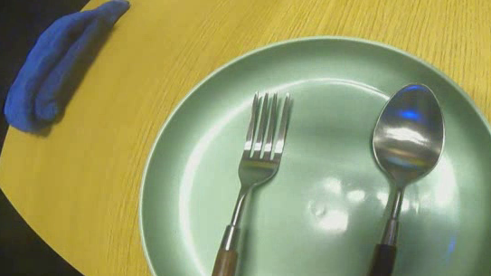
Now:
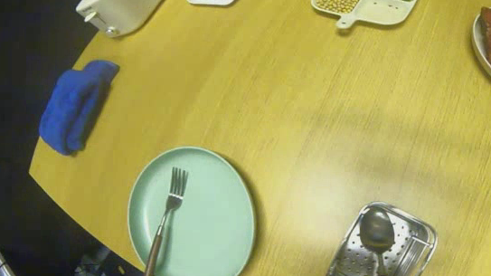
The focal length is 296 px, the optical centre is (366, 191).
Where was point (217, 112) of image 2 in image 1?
[332, 15]
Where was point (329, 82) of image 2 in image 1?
out of view
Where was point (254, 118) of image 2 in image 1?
[410, 22]
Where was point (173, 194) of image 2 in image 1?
[255, 144]
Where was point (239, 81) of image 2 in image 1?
out of view
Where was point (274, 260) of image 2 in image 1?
out of view
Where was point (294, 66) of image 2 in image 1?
out of view
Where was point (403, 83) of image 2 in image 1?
out of view
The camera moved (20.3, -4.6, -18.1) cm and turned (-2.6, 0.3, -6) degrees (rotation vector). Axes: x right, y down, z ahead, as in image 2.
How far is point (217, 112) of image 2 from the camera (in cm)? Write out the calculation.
Match in image 1: (332, 15)
Lens distortion: too large to triangulate
Estimated depth ≈ 37.6 cm
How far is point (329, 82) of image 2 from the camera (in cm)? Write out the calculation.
Match in image 1: out of view, so can't triangulate
Estimated depth ≈ 38.4 cm
